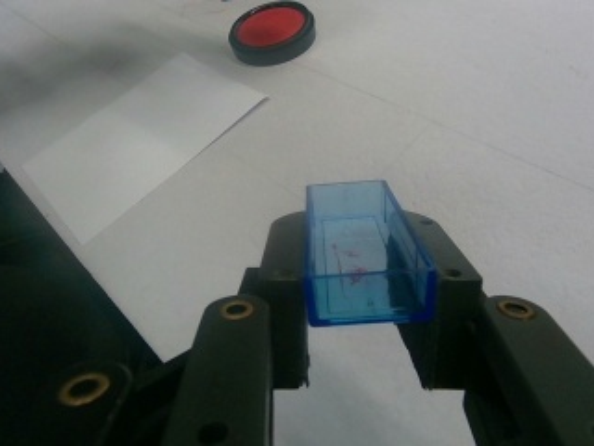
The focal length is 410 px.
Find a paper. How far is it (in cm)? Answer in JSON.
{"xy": [114, 158], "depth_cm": 27.7}
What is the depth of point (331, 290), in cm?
7.7
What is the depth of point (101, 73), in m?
0.341
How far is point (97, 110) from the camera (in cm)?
31.1
